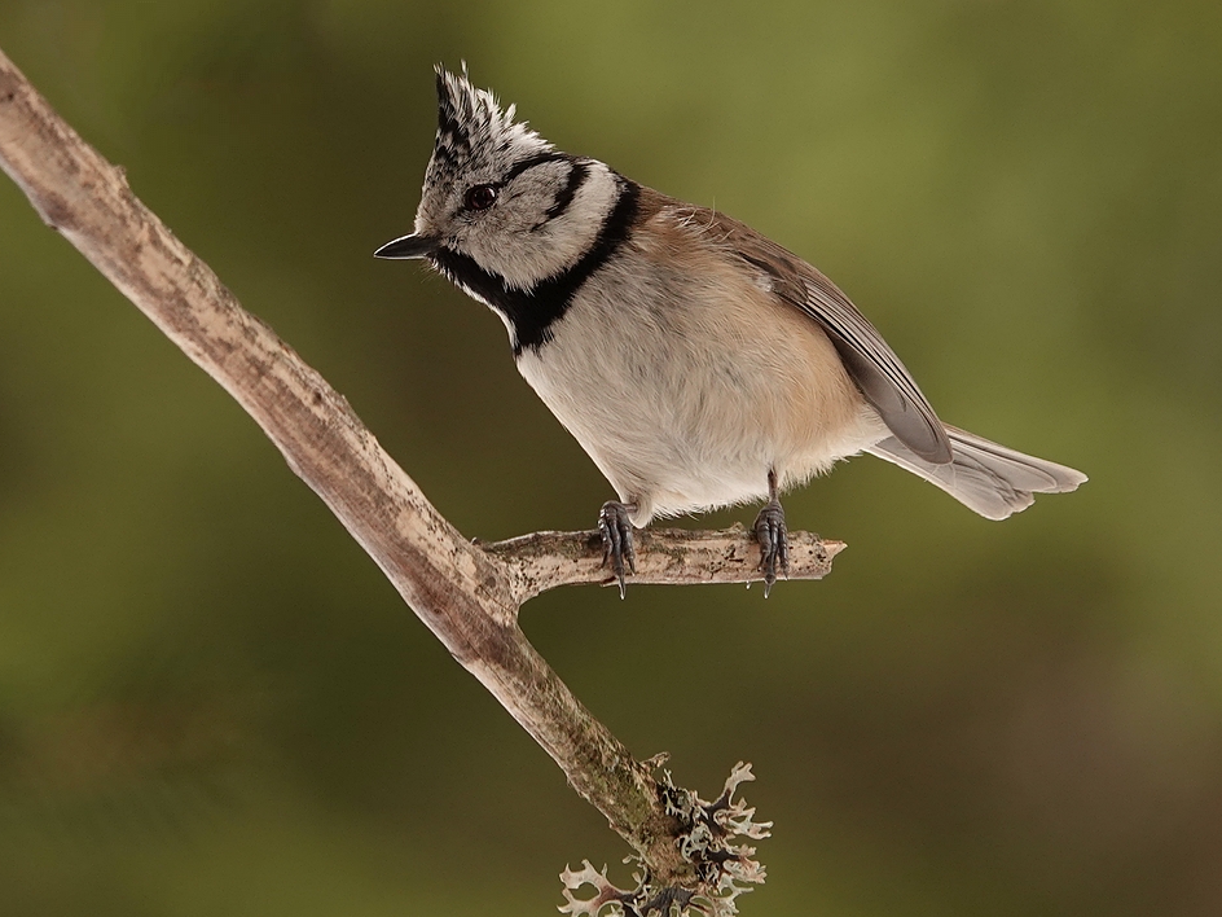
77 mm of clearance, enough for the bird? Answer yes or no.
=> Yes.
